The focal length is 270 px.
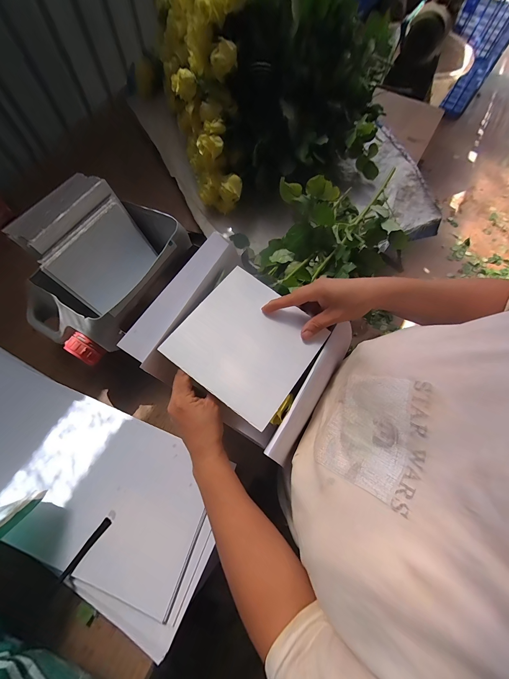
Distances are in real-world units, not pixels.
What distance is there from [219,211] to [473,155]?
6.726 ft

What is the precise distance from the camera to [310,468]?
296 millimetres

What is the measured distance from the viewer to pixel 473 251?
1.606 m

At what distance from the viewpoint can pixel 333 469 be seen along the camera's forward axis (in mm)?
276

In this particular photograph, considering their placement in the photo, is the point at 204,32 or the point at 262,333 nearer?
the point at 262,333

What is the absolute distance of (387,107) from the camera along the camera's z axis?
724 mm

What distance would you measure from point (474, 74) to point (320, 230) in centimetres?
226.0

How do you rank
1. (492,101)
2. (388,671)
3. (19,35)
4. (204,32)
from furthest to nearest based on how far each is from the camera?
(492,101) > (19,35) > (204,32) > (388,671)

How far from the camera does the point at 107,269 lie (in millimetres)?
495

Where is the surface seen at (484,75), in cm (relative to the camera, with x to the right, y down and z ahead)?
(146.8, -167.9, 172.7)

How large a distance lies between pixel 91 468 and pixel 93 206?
0.430 meters

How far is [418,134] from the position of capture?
0.848 m

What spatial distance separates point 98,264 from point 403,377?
50.4 cm

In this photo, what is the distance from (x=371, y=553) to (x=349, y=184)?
2.499 ft

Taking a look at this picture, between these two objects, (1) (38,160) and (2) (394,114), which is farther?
(1) (38,160)

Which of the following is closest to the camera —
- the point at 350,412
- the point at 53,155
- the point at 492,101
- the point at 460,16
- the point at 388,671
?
the point at 388,671

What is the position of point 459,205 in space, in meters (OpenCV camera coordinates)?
(1.271, -0.829, 1.682)

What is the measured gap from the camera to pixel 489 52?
154.9 centimetres

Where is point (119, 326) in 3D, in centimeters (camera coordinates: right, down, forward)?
(-21.7, -2.1, 43.8)

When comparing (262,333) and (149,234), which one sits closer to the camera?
(262,333)

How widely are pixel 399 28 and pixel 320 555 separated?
1845mm

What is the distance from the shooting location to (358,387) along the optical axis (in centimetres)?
29.2

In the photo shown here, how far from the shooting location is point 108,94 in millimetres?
1017
